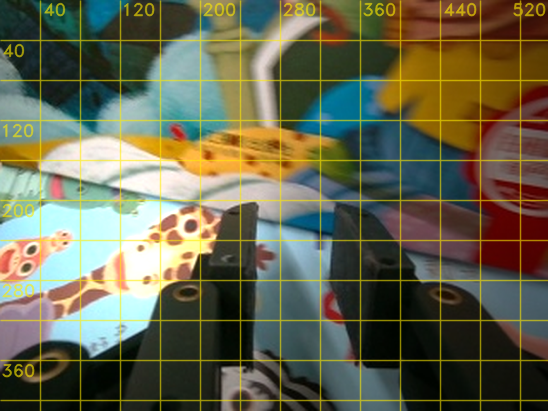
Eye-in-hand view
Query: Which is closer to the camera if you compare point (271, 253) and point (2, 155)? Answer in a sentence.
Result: Between point (271, 253) and point (2, 155), the one that comes first in depth is point (271, 253).
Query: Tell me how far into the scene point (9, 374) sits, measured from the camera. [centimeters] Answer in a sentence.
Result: From the lens, point (9, 374) is about 5.0 cm away.
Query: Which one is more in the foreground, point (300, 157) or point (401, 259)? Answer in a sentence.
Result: In the depth comparison of point (300, 157) and point (401, 259), the closer one is point (401, 259).
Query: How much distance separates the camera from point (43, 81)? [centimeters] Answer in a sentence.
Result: The camera is separated from point (43, 81) by 16.3 cm.
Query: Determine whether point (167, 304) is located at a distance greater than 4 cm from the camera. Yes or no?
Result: Yes.
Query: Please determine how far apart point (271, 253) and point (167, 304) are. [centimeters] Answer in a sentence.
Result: The straight-line distance between point (271, 253) and point (167, 304) is 9.3 cm.
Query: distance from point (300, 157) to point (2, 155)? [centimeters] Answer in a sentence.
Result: The 3D distance between point (300, 157) and point (2, 155) comes to 16.1 cm.
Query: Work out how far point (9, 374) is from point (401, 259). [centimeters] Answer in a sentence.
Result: A string stretched from point (9, 374) to point (401, 259) would measure 7.0 cm.
